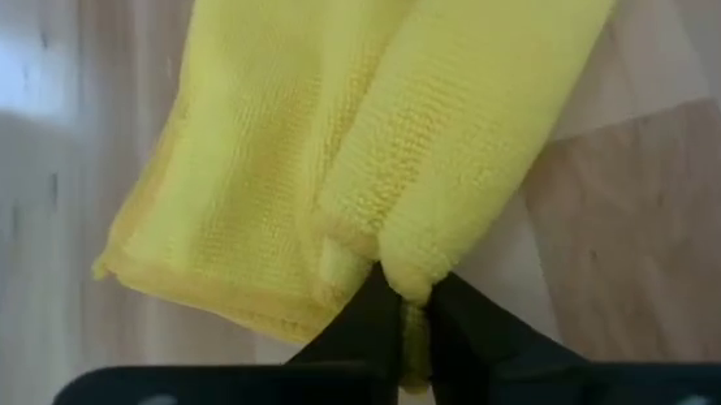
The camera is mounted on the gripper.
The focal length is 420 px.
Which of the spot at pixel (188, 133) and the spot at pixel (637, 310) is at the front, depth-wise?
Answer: The spot at pixel (637, 310).
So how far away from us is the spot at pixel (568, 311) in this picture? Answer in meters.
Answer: Around 0.097 m.
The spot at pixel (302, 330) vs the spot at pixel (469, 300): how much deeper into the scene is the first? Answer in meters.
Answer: Around 0.031 m.
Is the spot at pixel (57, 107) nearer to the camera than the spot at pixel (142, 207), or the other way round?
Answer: The spot at pixel (142, 207).
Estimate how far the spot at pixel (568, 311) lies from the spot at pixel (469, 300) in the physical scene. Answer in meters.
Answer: Around 0.034 m.
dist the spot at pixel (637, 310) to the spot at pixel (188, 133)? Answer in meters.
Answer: Around 0.127 m.
